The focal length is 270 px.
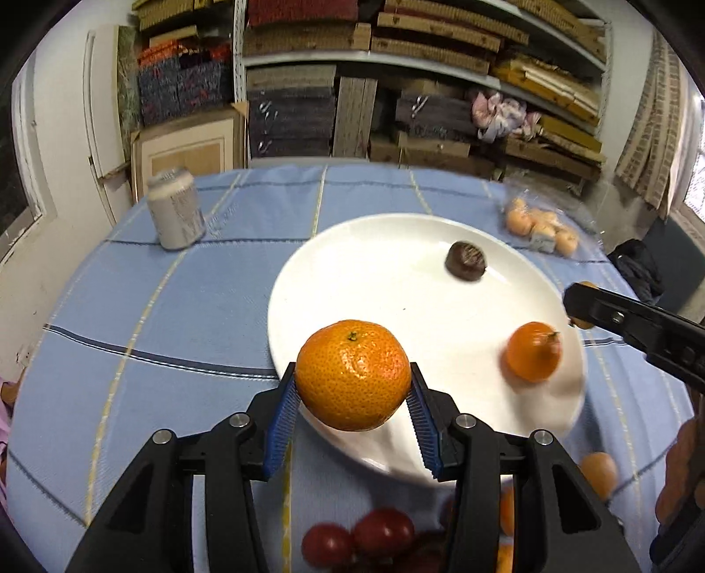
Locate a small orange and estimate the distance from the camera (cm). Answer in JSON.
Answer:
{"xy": [534, 351], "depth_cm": 15.6}

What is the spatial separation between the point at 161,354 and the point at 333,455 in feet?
0.519

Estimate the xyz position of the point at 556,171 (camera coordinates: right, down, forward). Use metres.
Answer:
(1.051, -0.670, 0.993)

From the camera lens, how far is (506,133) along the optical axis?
894mm

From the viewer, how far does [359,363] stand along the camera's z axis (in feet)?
0.302

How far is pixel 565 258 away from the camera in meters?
0.325

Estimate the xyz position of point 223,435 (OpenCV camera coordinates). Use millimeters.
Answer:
(-39, 40, 67)

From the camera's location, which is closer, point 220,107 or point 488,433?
point 488,433

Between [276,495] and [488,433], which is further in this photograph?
[276,495]

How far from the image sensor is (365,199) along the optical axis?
1.231 ft

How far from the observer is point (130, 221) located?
0.315 metres

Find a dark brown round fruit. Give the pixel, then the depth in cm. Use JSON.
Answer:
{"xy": [466, 261], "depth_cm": 24.3}

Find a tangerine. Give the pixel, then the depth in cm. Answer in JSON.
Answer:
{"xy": [353, 375], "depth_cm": 9.0}

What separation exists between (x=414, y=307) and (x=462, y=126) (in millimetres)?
1193

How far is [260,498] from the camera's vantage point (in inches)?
4.72

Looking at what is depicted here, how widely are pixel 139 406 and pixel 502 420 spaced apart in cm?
26.4

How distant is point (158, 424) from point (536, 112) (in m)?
1.603

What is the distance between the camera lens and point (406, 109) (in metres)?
0.954

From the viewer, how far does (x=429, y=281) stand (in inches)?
9.74

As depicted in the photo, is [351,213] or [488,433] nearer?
[488,433]
